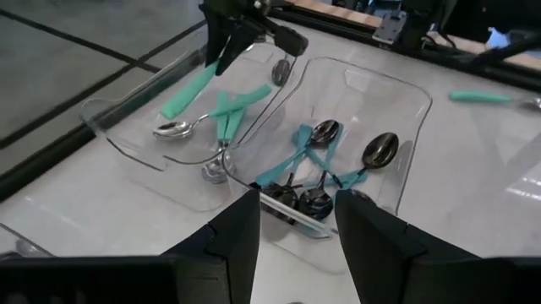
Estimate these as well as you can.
I need the distance between the fingertips and the spoon seen at 173,130. [m]
0.331
